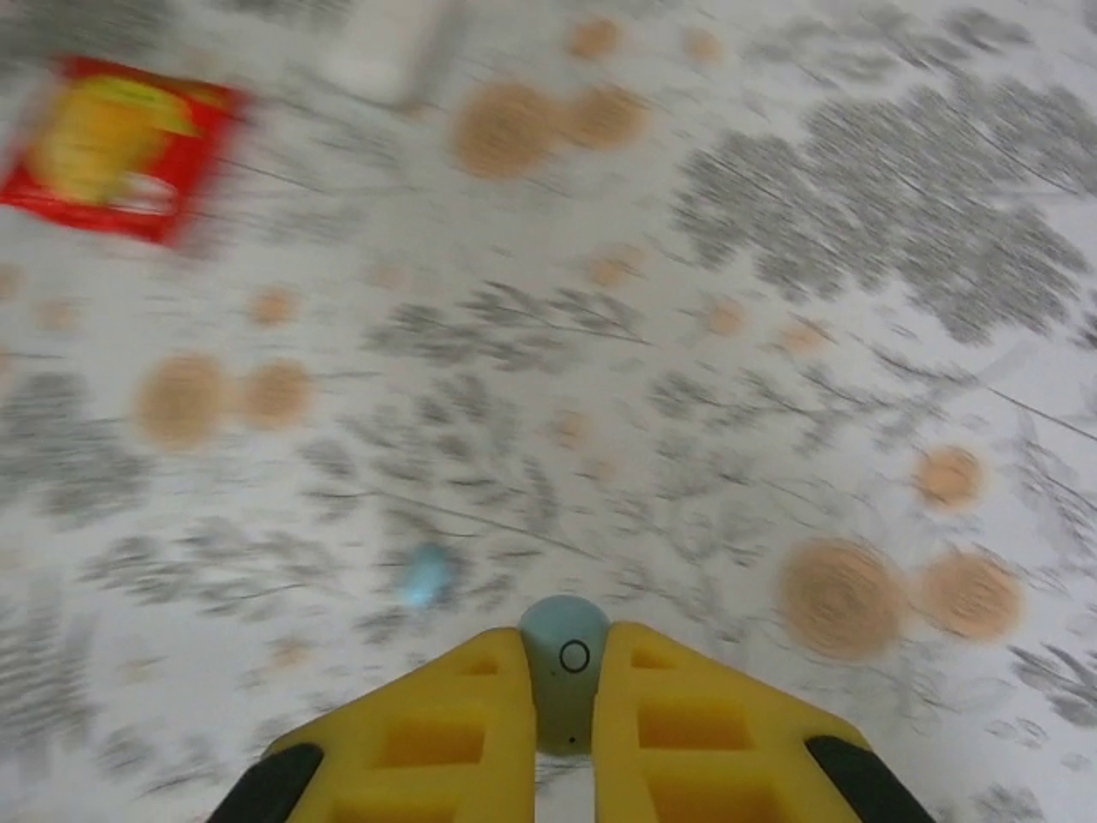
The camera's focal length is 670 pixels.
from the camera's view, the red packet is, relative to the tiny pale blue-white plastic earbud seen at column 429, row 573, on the left.
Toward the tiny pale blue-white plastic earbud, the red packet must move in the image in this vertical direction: down.
